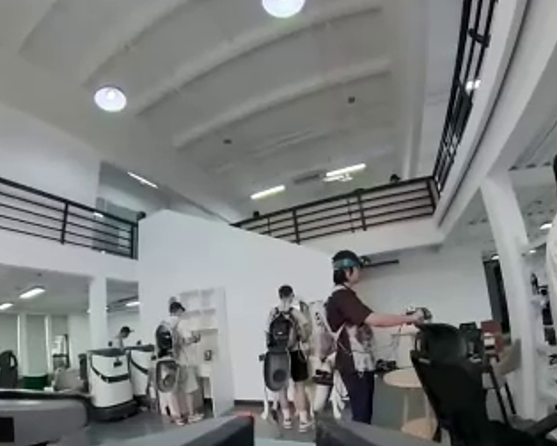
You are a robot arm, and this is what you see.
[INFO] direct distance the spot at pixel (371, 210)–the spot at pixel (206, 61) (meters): 4.39
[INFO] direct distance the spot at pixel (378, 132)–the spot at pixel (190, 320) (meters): 6.52
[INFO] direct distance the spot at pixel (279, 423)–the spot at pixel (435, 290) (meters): 4.25
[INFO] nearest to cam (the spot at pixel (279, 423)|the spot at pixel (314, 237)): spot at pixel (279, 423)
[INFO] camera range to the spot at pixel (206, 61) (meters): 5.13
